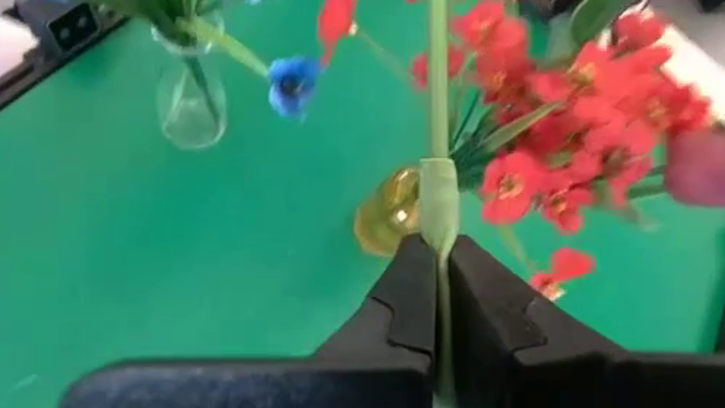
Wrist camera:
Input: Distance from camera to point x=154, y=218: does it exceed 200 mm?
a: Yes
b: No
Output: a
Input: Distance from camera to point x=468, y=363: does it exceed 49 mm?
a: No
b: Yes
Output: b
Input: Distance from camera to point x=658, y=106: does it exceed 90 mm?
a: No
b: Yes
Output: b
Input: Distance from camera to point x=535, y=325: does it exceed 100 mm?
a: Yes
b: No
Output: b
